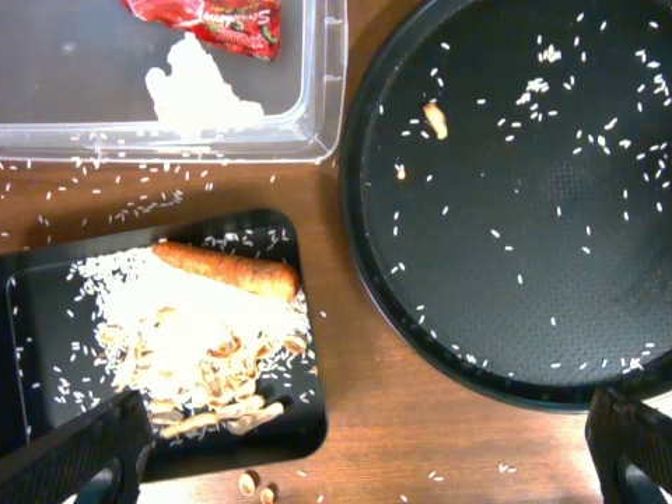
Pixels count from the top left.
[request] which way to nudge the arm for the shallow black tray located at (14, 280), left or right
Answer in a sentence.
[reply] To center on the shallow black tray located at (14, 280), the arm must translate left.
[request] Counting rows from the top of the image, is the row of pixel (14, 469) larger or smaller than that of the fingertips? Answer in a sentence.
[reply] The row number is larger for pixel (14, 469).
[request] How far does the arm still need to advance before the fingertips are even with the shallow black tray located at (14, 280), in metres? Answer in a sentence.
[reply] Ignoring sideways offset, the shallow black tray located at (14, 280) is ahead of the fingertips along the gripper's axis by 0.257 metres.
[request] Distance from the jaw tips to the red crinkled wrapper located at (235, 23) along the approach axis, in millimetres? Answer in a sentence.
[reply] Ignoring sideways offset, the red crinkled wrapper located at (235, 23) is ahead of the fingertips along the gripper's axis by 324 millimetres.
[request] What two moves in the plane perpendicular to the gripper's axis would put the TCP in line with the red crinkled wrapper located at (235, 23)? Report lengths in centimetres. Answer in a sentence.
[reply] The sideways and vertical offset from the gripper's axis to the red crinkled wrapper located at (235, 23) is 10.6 centimetres left and 7.8 centimetres up.
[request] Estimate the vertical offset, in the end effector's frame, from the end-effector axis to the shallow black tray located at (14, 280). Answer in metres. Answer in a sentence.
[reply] The gripper's vertical error to the shallow black tray located at (14, 280), expressed in its own frame, is 0.115 metres down.
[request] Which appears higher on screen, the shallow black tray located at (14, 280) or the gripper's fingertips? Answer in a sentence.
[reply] The shallow black tray located at (14, 280) is higher in the shot.
